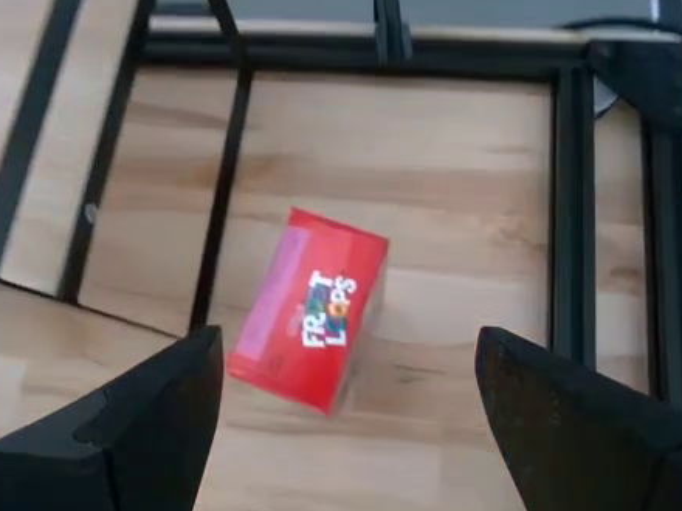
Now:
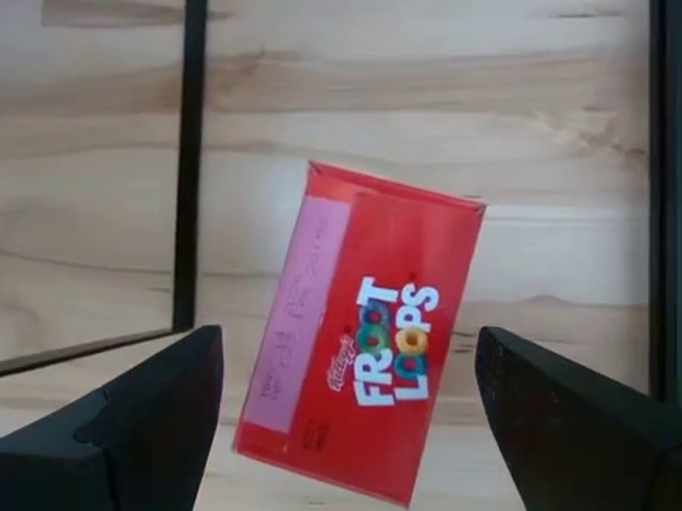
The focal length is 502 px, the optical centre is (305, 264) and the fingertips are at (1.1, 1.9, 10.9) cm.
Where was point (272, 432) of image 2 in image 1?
[249, 359]
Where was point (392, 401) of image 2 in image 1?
[323, 345]
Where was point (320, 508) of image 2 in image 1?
[281, 499]
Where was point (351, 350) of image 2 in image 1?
[302, 313]
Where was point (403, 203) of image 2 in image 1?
[342, 233]
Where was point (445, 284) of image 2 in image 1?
[361, 278]
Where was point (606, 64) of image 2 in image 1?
[520, 184]
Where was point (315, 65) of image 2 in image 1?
[314, 166]
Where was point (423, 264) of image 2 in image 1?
[349, 265]
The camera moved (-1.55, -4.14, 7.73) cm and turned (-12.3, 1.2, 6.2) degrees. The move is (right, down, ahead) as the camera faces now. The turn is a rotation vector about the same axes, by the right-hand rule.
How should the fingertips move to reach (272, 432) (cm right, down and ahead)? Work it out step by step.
Same point in image 1: (249, 359)
Lens distortion: small
Corrected for the turn = (249, 359) rotated by (12.3, -1.2, -6.2) degrees = (244, 256)
Disparity in y = 256 - 432 = -176 px
Pixels from centre = 256 - 264 = -8 px
Depth = (focal length * move down - pixels from centre * move ahead) / disparity = (502 * (-4.14) - (-8) * 7.73) / (-176) = (-2078.28 - (-61.84)) / (-176) = -2016.44 / (-176) = 11.5 cm
Right of the camera = (x - centre x) * depth / focal length = (272 - 305) * 11.5 / 502 = -0.8 cm
Down from the camera = (y - centre y) * depth / focal length = (432 - 264) * 11.5 / 502 = 3.8 cm
From the fingertips = (right, down, depth) - fingertips = (-0.8, 3.8, 11.5) - (1.1, 1.9, 10.9) = (-1.9, 1.9, 0.6) cm
Would closing now pinch that exact spot? no
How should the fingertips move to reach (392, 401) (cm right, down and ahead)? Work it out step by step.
Same point in image 1: (323, 345)
Lens distortion: small
Corrected for the turn = (323, 345) rotated by (12.3, -1.2, -6.2) degrees = (315, 235)
Disparity in y = 235 - 401 = -166 px
Pixels from centre = 235 - 264 = -29 px
Depth = (focal length * move down - pixels from centre * move ahead) / disparity = (502 * (-4.14) - (-29) * 7.73) / (-166) = (-2078.28 - (-224.17)) / (-166) = -1854.11 / (-166) = 11.2 cm
Right of the camera = (x - centre x) * depth / focal length = (392 - 305) * 11.2 / 502 = 1.9 cm
Down from the camera = (y - centre y) * depth / focal length = (401 - 264) * 11.2 / 502 = 3.1 cm
From the fingertips = (right, down, depth) - fingertips = (1.9, 3.1, 11.2) - (1.1, 1.9, 10.9) = (0.8, 1.2, 0.3) cm
Would closing now pinch that exact spot? maybe
